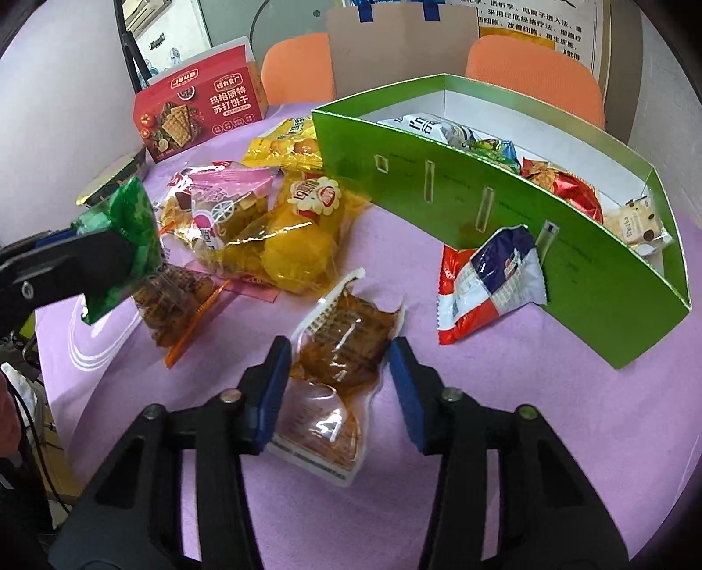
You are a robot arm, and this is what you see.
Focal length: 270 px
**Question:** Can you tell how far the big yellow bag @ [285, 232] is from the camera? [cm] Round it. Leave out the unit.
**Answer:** 14

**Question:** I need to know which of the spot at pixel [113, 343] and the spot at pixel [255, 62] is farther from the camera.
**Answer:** spot at pixel [255, 62]

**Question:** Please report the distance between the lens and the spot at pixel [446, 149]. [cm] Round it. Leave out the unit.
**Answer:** 12

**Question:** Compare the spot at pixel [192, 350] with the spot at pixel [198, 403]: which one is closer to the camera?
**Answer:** spot at pixel [198, 403]

